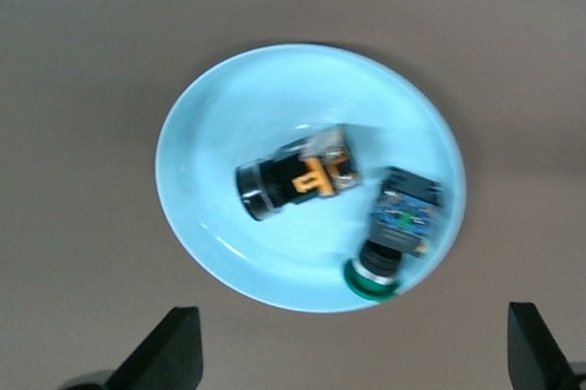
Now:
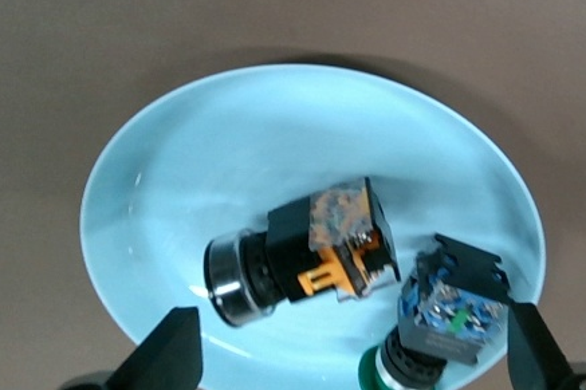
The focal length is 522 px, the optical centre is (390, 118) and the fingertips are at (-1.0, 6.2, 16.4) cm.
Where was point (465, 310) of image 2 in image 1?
[410, 211]
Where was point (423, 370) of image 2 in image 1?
[386, 261]
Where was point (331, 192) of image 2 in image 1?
[318, 133]
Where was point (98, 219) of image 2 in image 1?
[167, 161]
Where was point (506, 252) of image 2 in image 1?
[440, 178]
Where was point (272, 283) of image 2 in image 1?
[281, 188]
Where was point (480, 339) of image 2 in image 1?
[422, 234]
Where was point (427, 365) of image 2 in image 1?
[389, 257]
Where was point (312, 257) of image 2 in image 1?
[302, 166]
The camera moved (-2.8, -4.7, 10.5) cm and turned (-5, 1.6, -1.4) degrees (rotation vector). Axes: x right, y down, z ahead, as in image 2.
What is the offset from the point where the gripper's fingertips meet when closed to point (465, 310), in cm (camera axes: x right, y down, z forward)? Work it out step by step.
Match in image 1: (410, 211)
Lens distortion: small
Corrected for the turn = (410, 211) rotated by (5, -1.6, 1.4) degrees = (394, 165)
Disparity in y = 165 - 310 = -145 px
Pixels from centre = 165 - 118 = 47 px
Depth = (focal length × move down - pixels from centre × move ahead) / disparity = (522 × (-4.7) - 47 × 10.5) / (-145) = (-2453.4 - 493.5) / (-145) = -2946.9 / (-145) = 20.3 cm
Right of the camera = (x - centre x) × depth / focal length = (465 - 390) × 20.3 / 522 = 2.9 cm
Down from the camera = (y - centre y) × depth / focal length = (310 - 118) × 20.3 / 522 = 7.5 cm
Offset = (right, down, depth) - fingertips = (2.9, 7.5, 20.3) - (-1.0, 6.2, 16.4) = (3.9, 1.3, 3.9) cm
Would closing now pinch that exact spot? no
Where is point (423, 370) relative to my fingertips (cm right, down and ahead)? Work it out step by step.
Match in image 1: (386, 261)
Lens distortion: small
Corrected for the turn = (386, 261) rotated by (5, -1.6, 1.4) degrees = (369, 213)
Disparity in y = 213 - 370 = -157 px
Pixels from centre = 213 - 118 = 95 px
Depth = (focal length × move down - pixels from centre × move ahead) / disparity = (522 × (-4.7) - 95 × 10.5) / (-157) = (-2453.4 - 997.5) / (-157) = -3450.9 / (-157) = 22.0 cm
Right of the camera = (x - centre x) × depth / focal length = (423 - 390) × 22.0 / 522 = 1.4 cm
Down from the camera = (y - centre y) × depth / focal length = (370 - 118) × 22.0 / 522 = 10.6 cm
Offset = (right, down, depth) - fingertips = (1.4, 10.6, 22.0) - (-1.0, 6.2, 16.4) = (2.4, 4.4, 5.6) cm
Would closing now pinch that exact spot? no
